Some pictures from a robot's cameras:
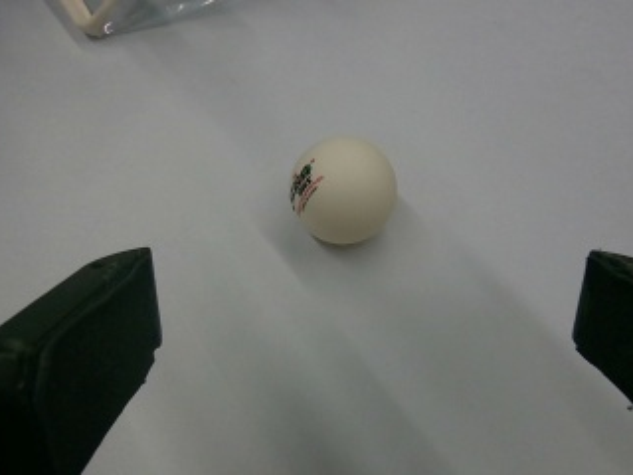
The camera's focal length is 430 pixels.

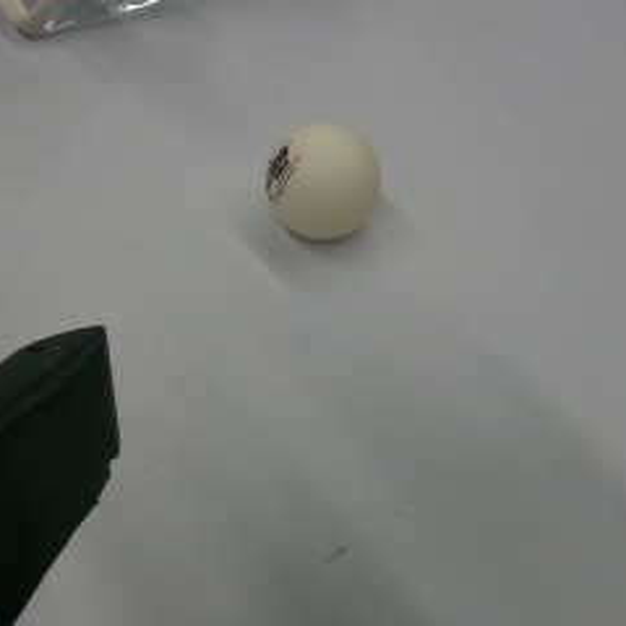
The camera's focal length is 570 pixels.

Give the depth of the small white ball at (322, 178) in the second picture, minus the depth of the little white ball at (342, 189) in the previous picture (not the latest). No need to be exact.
3 centimeters
